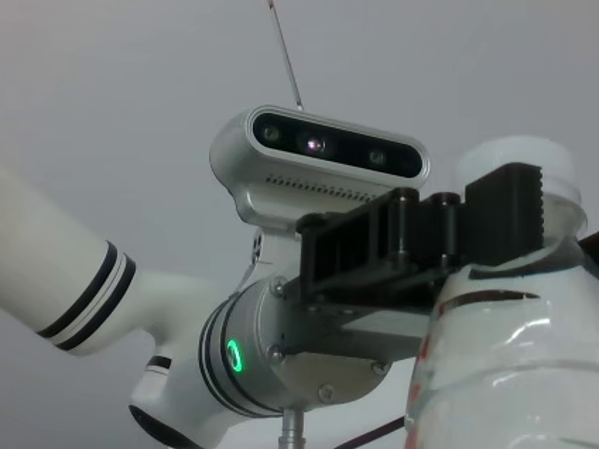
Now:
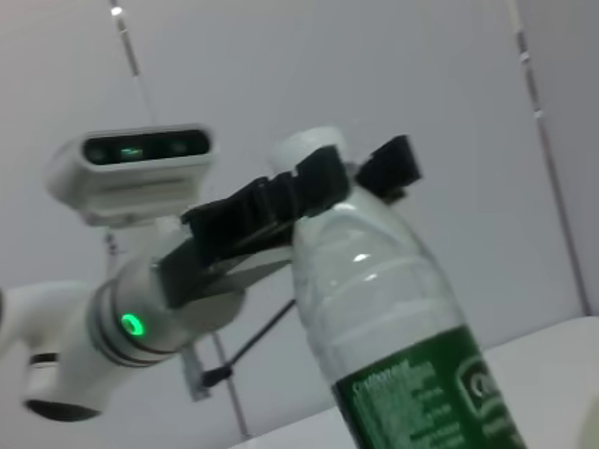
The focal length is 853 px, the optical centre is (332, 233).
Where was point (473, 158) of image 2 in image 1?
out of view
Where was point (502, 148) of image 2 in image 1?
out of view
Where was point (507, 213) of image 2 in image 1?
out of view
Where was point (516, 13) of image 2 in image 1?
out of view
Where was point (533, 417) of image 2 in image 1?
out of view
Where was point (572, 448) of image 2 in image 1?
out of view
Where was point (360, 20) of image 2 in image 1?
out of view
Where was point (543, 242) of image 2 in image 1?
out of view
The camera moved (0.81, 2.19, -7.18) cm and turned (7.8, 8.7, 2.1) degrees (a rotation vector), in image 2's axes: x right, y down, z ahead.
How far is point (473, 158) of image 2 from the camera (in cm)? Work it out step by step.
In image 1: out of view, so can't triangulate
Depth by eye: about 91.5 cm
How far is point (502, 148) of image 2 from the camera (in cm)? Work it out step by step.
In image 1: out of view, so can't triangulate
Depth by eye: about 92.1 cm
